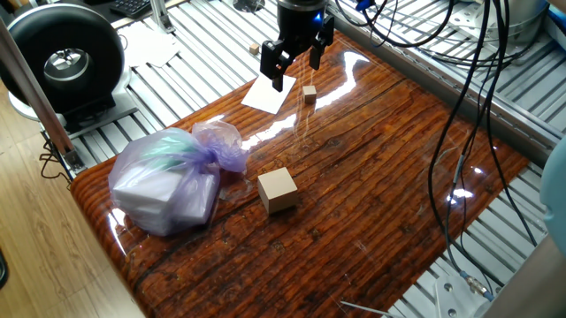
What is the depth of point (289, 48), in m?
0.66
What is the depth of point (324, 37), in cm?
72.9
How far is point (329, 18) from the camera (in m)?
0.69
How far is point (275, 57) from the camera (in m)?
0.65
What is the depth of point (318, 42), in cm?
69.3
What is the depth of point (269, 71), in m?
0.66
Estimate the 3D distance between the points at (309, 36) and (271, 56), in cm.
7.8
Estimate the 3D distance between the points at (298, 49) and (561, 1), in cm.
38.1
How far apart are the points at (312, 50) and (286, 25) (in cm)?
12.3
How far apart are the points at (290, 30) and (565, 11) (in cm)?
36.4
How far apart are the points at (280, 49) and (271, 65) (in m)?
0.05
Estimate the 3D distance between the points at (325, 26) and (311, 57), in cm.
7.1
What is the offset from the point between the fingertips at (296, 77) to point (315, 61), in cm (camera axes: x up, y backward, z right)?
3.0, -0.5, 3.4
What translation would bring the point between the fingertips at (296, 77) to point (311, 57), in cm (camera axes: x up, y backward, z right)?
3.7, -0.8, 2.8
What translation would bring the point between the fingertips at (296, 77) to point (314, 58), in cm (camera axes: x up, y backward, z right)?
3.4, -0.3, 3.2
